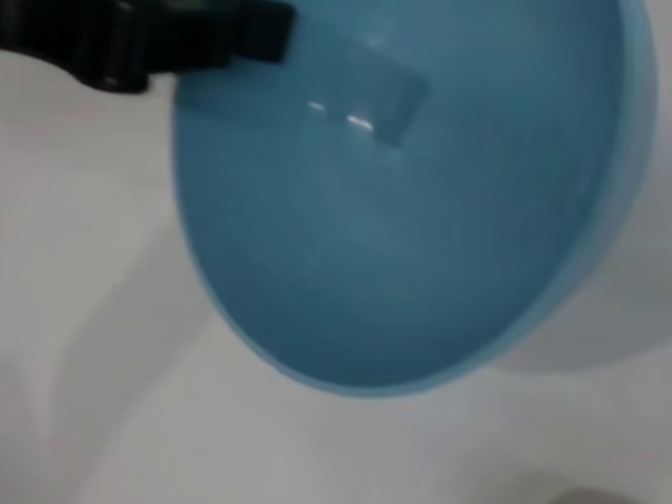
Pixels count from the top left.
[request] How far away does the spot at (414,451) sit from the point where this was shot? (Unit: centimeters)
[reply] 25.2 centimeters
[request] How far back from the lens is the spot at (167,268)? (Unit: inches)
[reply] 13.8 inches
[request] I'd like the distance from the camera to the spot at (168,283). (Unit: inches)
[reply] 13.6 inches
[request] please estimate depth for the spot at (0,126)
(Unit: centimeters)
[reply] 47.8 centimeters
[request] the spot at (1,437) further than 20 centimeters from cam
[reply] yes
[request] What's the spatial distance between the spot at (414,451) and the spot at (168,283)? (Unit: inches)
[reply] 6.0 inches
